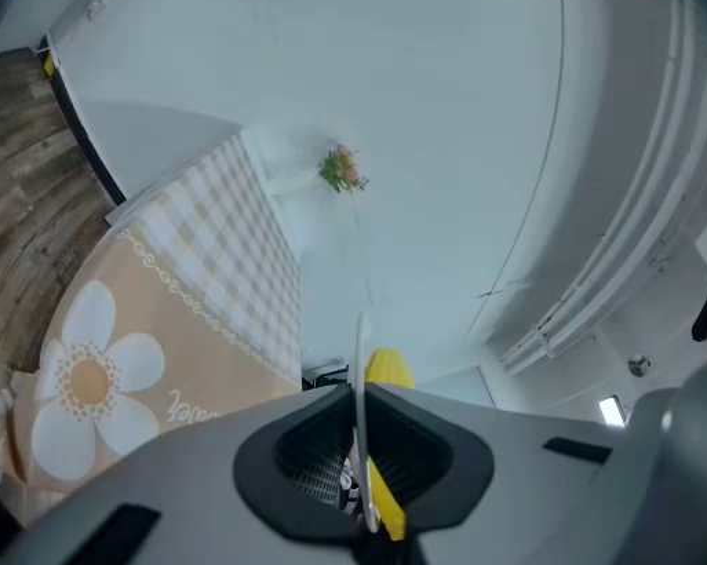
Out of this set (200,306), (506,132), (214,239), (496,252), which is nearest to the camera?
(200,306)

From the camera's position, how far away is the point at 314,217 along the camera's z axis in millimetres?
897

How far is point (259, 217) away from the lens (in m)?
0.585

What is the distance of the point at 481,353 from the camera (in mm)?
2418

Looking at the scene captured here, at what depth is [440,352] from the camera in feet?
7.818

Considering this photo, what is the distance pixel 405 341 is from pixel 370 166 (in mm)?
1632

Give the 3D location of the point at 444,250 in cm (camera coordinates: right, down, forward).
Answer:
(53.1, -19.0, 115.3)

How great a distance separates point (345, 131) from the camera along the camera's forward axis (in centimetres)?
65.1

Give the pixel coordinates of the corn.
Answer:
(382,489)

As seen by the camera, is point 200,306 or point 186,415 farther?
point 200,306

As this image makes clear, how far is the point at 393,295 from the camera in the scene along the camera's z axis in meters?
1.399

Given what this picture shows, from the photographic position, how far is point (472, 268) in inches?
51.47

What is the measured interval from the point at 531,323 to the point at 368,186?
2.975 meters

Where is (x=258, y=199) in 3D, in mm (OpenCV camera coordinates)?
(-296, -261, 593)

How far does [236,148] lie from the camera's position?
0.471 m

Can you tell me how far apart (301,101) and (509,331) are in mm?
3100

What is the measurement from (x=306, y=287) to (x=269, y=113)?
885mm
